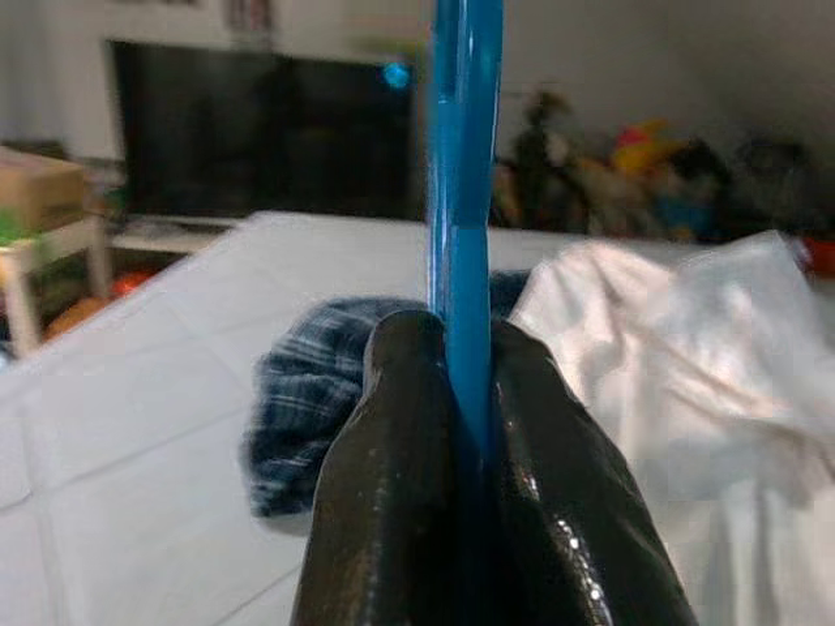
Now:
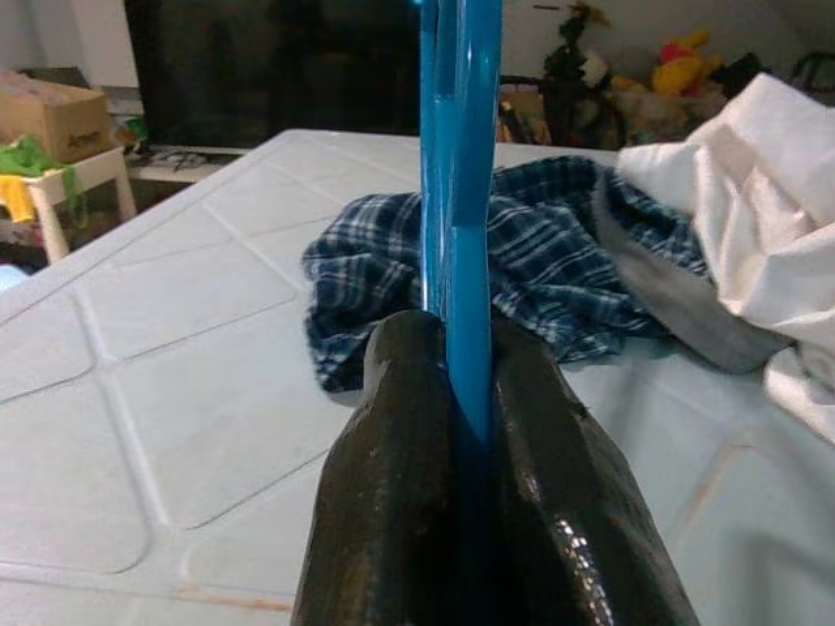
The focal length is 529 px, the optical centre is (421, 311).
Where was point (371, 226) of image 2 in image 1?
[317, 345]
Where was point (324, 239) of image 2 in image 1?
[276, 352]
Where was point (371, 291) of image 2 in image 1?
[315, 411]
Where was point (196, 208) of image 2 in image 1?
[160, 303]
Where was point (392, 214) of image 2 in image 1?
[338, 334]
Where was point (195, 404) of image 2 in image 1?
[134, 533]
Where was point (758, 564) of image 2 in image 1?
out of view
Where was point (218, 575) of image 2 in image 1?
out of view
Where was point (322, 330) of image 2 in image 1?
[267, 452]
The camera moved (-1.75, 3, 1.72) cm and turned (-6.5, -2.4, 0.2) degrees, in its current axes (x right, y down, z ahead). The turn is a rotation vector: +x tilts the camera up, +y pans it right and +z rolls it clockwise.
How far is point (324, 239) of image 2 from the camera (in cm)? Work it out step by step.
In image 1: (276, 352)
Lens distortion: small
Corrected for the turn = (276, 352) rotated by (6.5, 2.4, -0.2) degrees = (300, 292)
Shift in y = 292 − 239 = 53 px
Pixels from centre = 292 − 311 = -19 px
Depth = (focal length × move down − pixels from centre × move ahead) ÷ shift = (529 × 3 − (-19) × 1.72) ÷ 53 = (1587 − (-32.68)) ÷ 53 = 1619.68 ÷ 53 = 30.6 cm
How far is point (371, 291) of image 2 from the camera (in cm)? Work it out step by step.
In image 1: (315, 411)
Lens distortion: small
Corrected for the turn = (315, 411) rotated by (6.5, 2.4, -0.2) degrees = (340, 350)
Shift in y = 350 − 291 = 59 px
Pixels from centre = 350 − 311 = 39 px
Depth = (focal length × move down − pixels from centre × move ahead) ÷ shift = (529 × 3 − 39 × 1.72) ÷ 59 = (1587 − 67.08) ÷ 59 = 1519.92 ÷ 59 = 25.8 cm
